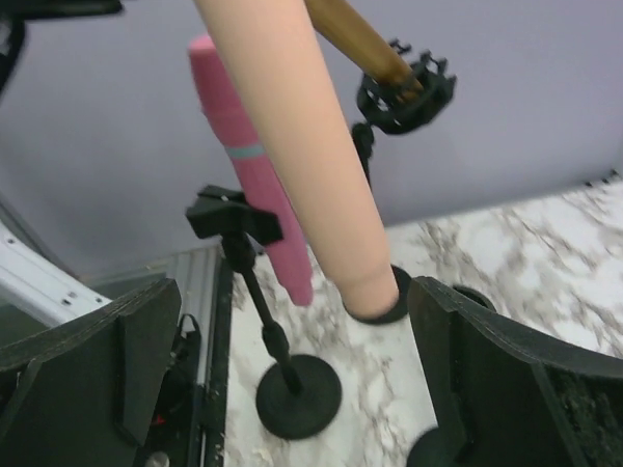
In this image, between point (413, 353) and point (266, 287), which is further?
point (266, 287)

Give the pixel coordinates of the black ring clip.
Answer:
[402,115]

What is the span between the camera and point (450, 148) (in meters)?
0.679

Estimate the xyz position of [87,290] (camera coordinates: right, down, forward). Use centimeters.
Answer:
(-24.5, 6.2, 44.2)

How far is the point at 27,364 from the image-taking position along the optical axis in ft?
0.237

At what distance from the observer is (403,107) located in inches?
15.53

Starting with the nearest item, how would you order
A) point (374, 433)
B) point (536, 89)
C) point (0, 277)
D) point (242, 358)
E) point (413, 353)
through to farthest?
1. point (0, 277)
2. point (374, 433)
3. point (413, 353)
4. point (242, 358)
5. point (536, 89)

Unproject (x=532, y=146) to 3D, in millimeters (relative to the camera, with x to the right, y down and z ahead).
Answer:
(378, -149, 695)

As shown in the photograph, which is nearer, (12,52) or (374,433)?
(12,52)

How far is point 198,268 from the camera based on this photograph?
73.3 cm

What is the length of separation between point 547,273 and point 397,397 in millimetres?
292

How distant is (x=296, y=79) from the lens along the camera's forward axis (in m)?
0.131

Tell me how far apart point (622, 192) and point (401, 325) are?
18.01 inches

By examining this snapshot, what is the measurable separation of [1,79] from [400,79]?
1.055 ft

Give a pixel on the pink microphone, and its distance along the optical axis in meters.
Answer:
(247, 180), 0.276 meters

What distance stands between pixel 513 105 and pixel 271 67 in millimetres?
630

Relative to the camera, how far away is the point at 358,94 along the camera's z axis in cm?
44.7

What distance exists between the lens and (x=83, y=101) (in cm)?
56.7

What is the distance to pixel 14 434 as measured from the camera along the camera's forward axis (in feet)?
0.212
